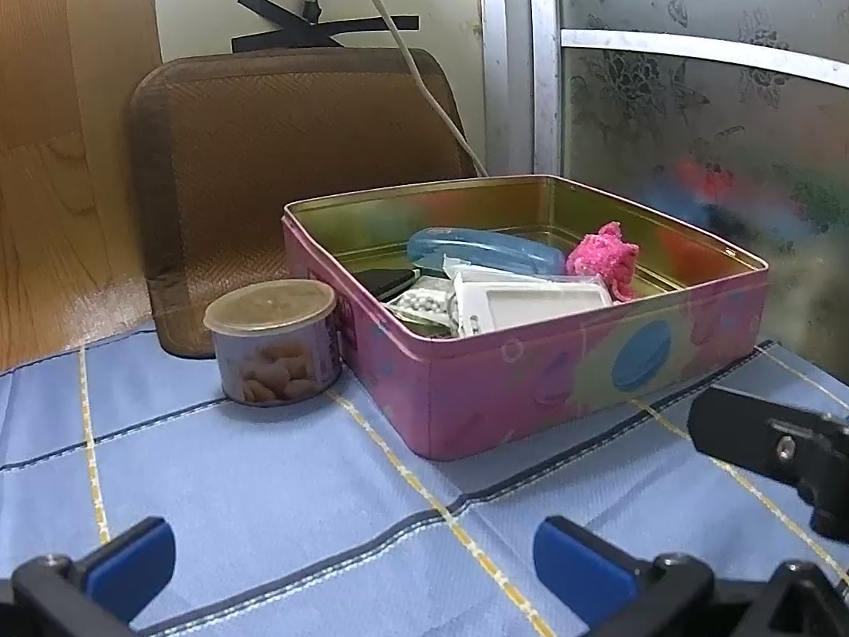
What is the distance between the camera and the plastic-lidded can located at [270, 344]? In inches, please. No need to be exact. 13 inches
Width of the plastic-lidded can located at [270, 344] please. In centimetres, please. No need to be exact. 7 centimetres
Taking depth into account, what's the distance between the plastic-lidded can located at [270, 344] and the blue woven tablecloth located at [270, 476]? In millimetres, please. 78 millimetres
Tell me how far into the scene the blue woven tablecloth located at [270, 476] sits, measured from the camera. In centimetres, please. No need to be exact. 28 centimetres
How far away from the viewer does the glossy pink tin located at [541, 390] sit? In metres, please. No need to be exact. 0.28 metres
